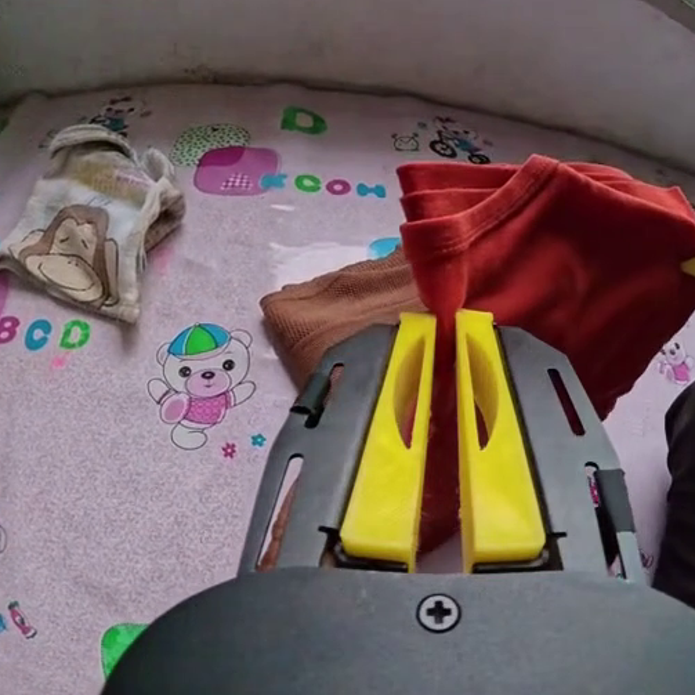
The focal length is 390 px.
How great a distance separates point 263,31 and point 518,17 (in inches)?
20.34

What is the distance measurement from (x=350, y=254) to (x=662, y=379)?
0.522m

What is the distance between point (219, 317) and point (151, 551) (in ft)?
0.880

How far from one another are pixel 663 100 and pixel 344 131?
0.857 metres

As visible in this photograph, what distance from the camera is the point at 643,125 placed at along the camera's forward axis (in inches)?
29.17

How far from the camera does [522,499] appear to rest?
6.6 cm

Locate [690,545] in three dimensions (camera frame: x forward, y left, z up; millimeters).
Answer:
(280, -354, -229)

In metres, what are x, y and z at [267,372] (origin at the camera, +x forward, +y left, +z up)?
(0.433, 0.090, -0.027)

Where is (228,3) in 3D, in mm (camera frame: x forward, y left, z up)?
(553, 264, 634)

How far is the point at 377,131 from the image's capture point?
67.7cm

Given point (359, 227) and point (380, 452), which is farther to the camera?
point (359, 227)

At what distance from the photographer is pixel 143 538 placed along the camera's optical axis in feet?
1.108

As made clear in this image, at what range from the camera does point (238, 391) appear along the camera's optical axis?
1.380 feet

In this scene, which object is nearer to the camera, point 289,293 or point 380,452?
point 380,452

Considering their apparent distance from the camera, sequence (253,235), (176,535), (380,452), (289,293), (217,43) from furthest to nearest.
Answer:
1. (217,43)
2. (253,235)
3. (289,293)
4. (176,535)
5. (380,452)

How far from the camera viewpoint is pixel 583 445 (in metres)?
0.072

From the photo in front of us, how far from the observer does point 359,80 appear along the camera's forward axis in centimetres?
72.1

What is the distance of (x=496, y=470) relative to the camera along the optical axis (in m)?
0.072

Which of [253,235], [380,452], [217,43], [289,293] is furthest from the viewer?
[217,43]

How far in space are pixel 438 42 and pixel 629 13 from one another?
439 millimetres

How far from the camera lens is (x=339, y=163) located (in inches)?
24.31

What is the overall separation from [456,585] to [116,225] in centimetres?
51.9
